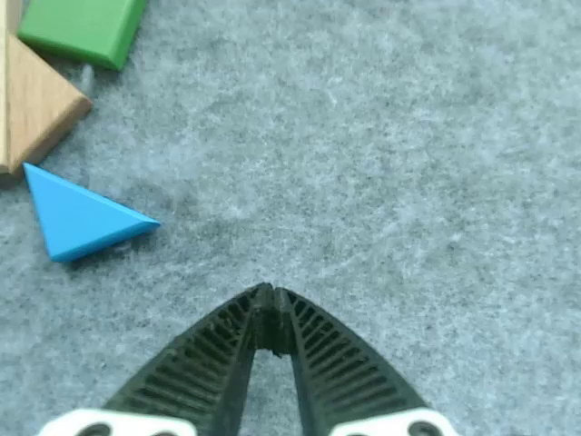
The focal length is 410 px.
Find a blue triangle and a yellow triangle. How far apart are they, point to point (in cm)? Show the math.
Blue triangle: at (82, 222), depth ≈ 12.9 cm
Yellow triangle: at (45, 104), depth ≈ 13.3 cm
Difference in the image plane ≈ 4.1 cm
Depth difference = 13.3 − 12.9 = 0.4 cm
Straight-line distance = √(difference in the image plane² + depth difference²) = √(4.1² + 0.4²) = 4.1 cm
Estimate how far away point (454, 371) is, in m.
0.134
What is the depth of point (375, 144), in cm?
14.4
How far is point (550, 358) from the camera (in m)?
0.135
